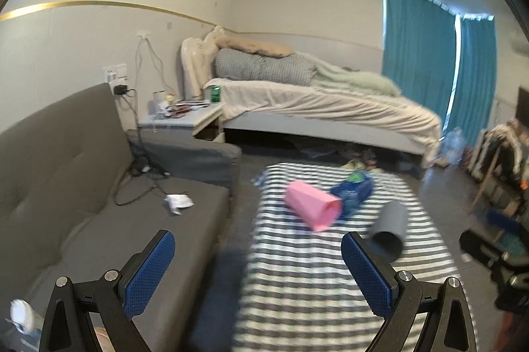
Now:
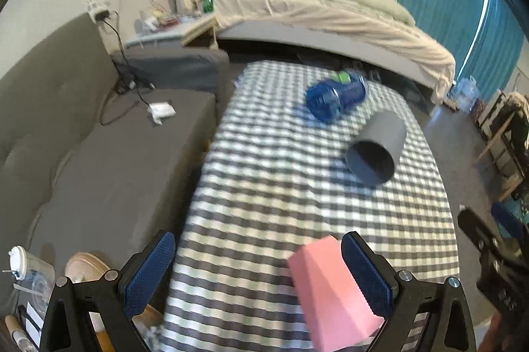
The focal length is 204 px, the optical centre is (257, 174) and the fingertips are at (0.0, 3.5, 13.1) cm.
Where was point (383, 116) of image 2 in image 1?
[389, 205]
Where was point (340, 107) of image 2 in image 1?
[356, 205]
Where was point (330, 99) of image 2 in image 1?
[346, 198]
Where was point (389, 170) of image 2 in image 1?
[399, 248]
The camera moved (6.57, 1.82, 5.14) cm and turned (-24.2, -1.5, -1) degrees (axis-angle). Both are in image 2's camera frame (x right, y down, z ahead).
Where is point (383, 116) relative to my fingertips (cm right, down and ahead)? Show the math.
Match in image 1: (389, 205)
Lens distortion: too large to triangulate
Estimated depth ≈ 23.8 cm
Right of the camera ≈ 17.7 cm
Down from the camera ≈ -8.2 cm
Offset = (right, down, depth) - fingertips = (17.7, -8.2, 23.8) - (0.0, 3.5, 13.1) = (17.7, -11.7, 10.7) cm
Would closing now pinch that exact spot? no
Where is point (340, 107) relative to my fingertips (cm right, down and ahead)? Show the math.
Match in image 1: (356, 205)
Lens distortion: too large to triangulate
Estimated depth ≈ 27.8 cm
Right of the camera ≈ 12.6 cm
Down from the camera ≈ -10.1 cm
Offset = (right, down, depth) - fingertips = (12.6, -10.1, 27.8) - (0.0, 3.5, 13.1) = (12.6, -13.6, 14.7) cm
Would closing now pinch that exact spot? no
